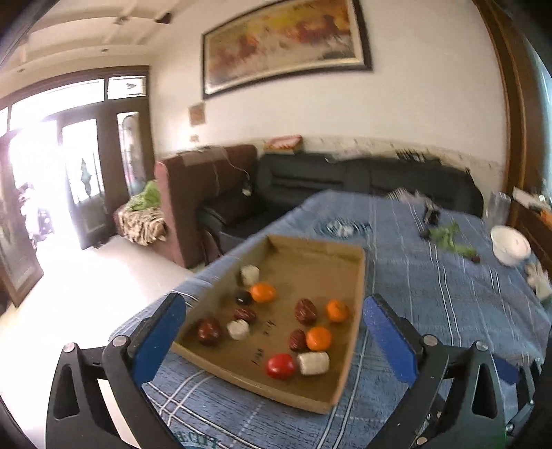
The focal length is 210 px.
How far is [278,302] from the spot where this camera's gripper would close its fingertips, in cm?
19.6

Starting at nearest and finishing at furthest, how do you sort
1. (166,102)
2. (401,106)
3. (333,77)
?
(401,106) < (333,77) < (166,102)

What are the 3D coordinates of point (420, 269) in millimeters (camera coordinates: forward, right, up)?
(342, 285, -72)

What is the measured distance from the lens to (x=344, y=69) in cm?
125.5

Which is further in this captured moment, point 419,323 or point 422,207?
point 422,207

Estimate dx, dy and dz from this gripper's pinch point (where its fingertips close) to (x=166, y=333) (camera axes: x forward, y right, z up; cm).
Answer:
(-5.1, -4.9, -1.1)

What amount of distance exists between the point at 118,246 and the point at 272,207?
196.8 cm

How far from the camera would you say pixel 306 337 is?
23.2 cm

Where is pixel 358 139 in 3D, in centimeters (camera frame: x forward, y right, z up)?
(148.0, 66.7, 74.2)

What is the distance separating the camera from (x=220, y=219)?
1438mm

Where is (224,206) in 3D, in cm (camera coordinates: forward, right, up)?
(151.6, -36.8, 19.0)

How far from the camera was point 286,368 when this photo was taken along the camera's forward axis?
7.46 inches

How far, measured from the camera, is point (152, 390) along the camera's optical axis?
15.9cm

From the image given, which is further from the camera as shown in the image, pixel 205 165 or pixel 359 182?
pixel 205 165

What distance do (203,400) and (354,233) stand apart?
19.02 inches

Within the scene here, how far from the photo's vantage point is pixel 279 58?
1462 mm

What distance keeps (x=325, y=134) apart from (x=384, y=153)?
522 millimetres

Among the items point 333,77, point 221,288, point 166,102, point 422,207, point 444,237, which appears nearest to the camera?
point 221,288

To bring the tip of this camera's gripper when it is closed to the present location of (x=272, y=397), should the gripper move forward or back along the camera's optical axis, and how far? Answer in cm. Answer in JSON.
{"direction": "forward", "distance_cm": 3.1}

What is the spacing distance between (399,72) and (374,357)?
5.942 ft

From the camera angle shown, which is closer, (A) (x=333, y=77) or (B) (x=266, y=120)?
(A) (x=333, y=77)

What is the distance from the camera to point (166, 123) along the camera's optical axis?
8.483 feet

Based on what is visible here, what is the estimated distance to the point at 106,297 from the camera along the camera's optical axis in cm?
131.2

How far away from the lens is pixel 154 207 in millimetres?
1987

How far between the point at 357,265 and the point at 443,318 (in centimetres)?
19.6

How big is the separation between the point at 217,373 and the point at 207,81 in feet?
8.86

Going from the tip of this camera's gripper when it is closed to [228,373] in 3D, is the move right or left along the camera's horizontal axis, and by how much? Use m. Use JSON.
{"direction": "left", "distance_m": 0.045}
